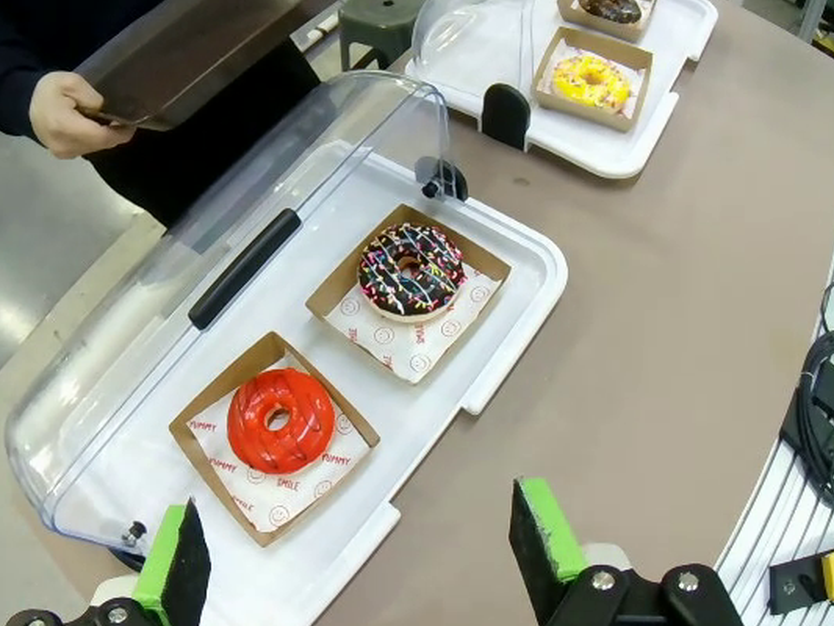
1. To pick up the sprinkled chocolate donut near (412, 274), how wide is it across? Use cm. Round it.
9 cm.
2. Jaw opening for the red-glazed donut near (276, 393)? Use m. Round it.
0.09 m.
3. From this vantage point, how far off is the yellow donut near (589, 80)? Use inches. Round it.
23 in.
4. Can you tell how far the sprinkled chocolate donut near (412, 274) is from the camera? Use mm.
496 mm.
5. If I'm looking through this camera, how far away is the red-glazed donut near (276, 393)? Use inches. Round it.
18 in.
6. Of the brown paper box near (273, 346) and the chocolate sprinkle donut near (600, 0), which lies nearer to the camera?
The brown paper box.
